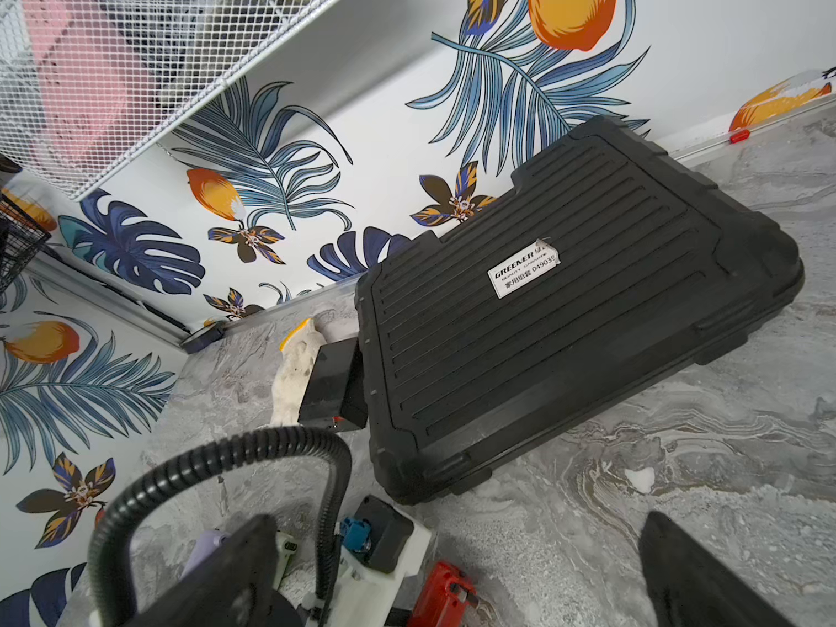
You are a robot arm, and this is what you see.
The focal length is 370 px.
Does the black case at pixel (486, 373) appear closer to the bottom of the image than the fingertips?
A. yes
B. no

B

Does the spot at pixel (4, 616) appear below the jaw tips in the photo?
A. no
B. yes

B

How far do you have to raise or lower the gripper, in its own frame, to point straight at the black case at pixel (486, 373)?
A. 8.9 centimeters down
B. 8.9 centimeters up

A

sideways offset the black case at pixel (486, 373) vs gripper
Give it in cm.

1.9 centimeters to the right

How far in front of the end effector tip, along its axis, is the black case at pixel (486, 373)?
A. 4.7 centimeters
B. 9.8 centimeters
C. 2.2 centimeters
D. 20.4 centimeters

D

